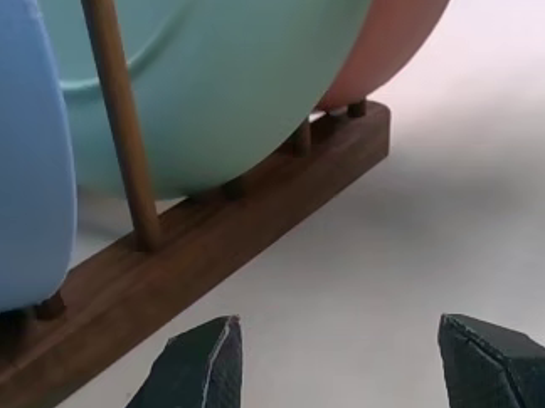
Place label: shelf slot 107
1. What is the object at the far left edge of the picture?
A light blue plate or dish
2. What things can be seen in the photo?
A wooden rack, blue, green and red dishes, a pale surface, and two dark gripper fingers
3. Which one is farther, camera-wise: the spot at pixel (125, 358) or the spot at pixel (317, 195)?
The spot at pixel (317, 195) is farther.
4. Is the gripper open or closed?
The gripper is open.
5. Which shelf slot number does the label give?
The label gives shelf slot 107.
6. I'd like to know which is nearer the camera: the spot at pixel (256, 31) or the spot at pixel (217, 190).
The spot at pixel (256, 31) is nearer the lens.
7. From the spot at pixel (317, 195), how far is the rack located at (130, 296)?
8.7 centimetres
